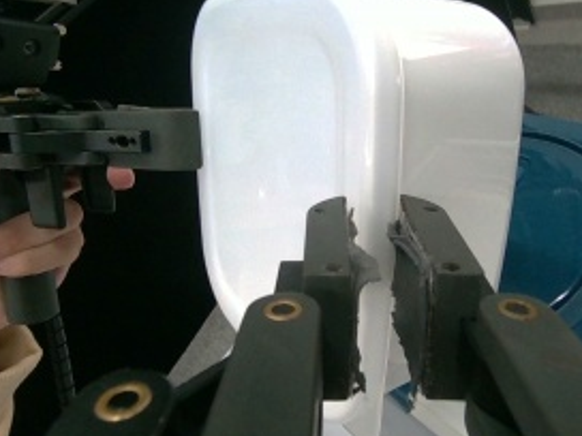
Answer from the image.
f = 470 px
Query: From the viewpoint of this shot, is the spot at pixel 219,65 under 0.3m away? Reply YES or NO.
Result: YES
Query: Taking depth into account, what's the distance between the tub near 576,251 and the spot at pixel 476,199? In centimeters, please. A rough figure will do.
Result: 7cm
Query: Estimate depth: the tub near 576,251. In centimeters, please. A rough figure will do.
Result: About 18cm.
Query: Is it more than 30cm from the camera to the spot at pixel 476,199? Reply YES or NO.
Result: NO
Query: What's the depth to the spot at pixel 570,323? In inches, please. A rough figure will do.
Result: It's about 6in away.
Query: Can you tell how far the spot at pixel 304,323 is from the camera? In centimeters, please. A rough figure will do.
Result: I'd estimate 6cm.
